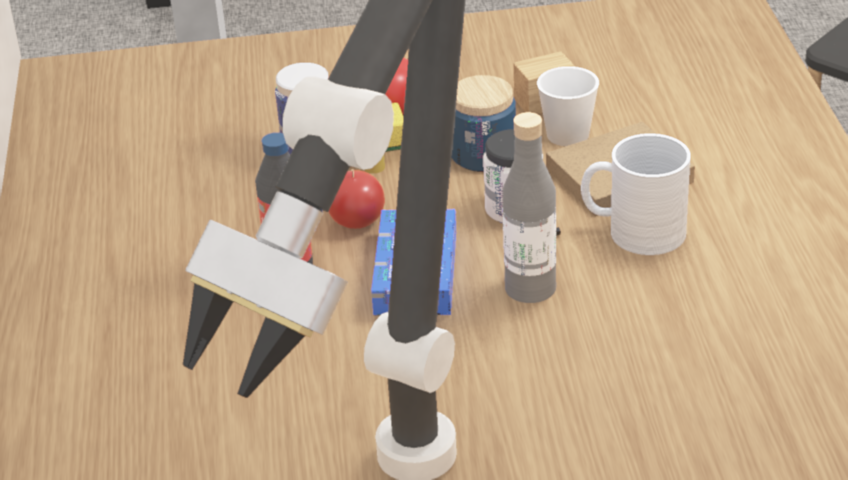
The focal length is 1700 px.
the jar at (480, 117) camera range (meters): 2.14
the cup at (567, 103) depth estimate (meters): 2.18
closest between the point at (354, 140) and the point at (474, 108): point at (354, 140)
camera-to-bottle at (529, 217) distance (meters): 1.90
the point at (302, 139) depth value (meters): 1.38
